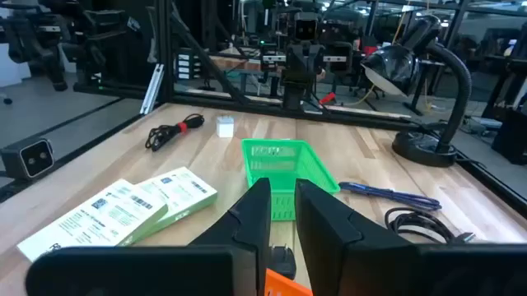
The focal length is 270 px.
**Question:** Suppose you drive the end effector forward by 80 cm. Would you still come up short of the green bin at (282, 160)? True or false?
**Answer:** False

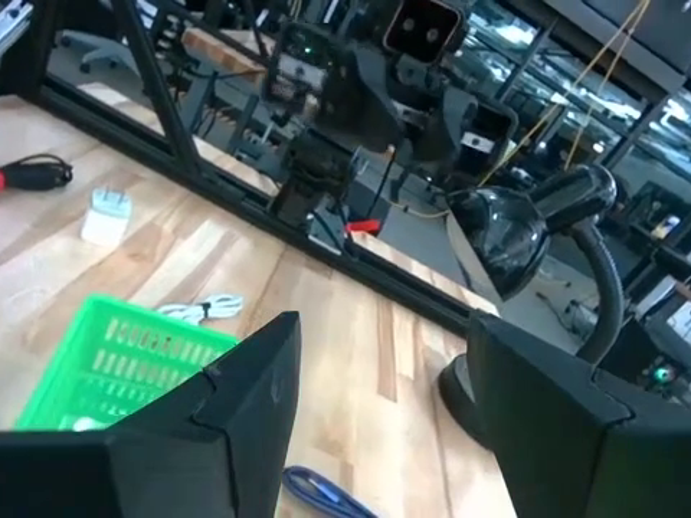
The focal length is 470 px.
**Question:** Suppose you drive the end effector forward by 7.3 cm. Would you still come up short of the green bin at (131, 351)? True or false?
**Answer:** True

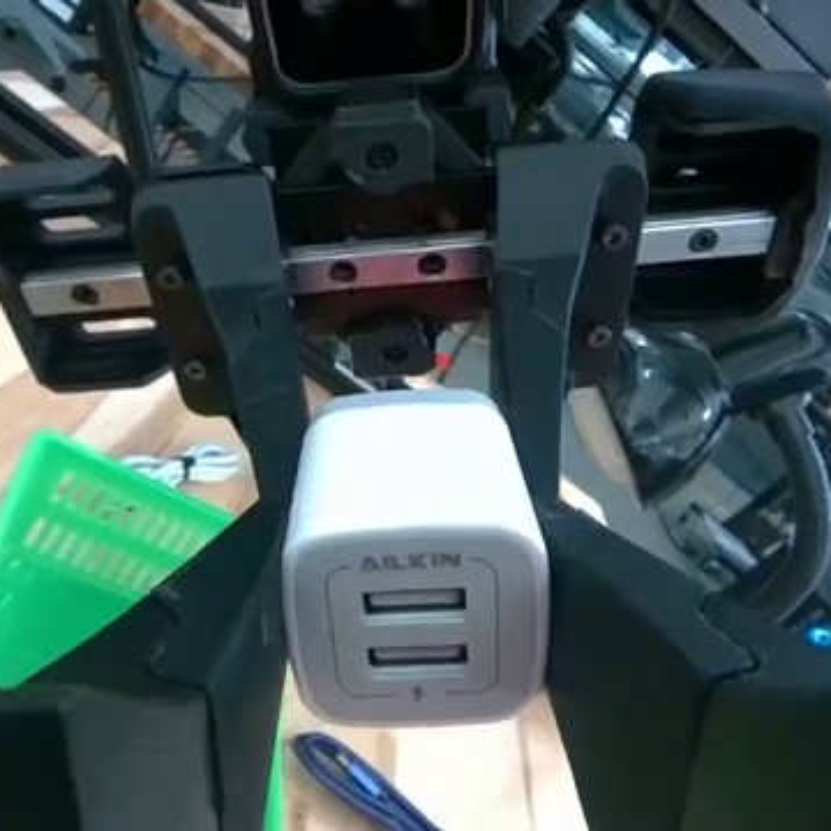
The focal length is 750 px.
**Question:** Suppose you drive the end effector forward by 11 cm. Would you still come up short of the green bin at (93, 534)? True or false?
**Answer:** True

